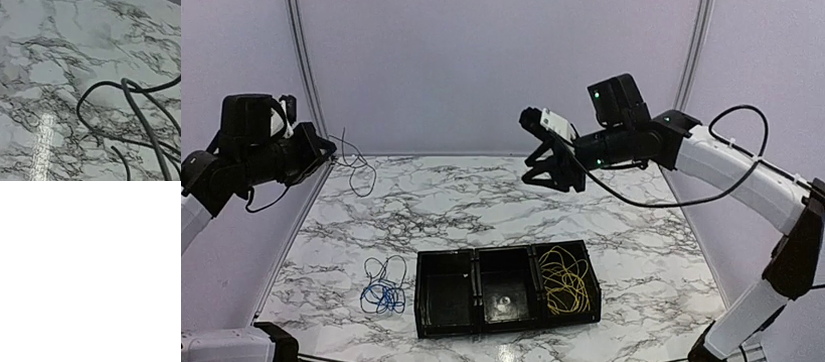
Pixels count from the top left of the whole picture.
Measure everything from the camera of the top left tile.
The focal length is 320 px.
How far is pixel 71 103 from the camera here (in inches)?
18.28

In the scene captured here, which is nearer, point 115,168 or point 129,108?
point 115,168

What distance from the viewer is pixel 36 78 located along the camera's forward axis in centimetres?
45.7

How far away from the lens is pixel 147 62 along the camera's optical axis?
54.6cm

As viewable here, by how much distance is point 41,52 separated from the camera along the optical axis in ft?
1.561

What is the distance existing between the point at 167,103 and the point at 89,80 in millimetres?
144

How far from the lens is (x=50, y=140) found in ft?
1.421

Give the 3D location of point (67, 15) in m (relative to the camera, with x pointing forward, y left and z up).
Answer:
(0.518, 0.040, 0.123)

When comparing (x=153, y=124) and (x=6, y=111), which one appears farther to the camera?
(x=153, y=124)

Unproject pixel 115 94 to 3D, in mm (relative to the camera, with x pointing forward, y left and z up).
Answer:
(497, -39, -6)

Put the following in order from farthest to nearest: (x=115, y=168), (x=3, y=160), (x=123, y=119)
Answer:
(x=123, y=119) > (x=115, y=168) > (x=3, y=160)

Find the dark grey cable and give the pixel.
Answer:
[150, 132]

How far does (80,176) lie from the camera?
42.7cm

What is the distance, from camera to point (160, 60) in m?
0.559

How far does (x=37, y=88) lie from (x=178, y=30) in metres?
0.319

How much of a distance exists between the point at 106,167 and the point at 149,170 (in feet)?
0.232

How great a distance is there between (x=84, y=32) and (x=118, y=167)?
0.732 ft

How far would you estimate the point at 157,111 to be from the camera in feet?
1.691
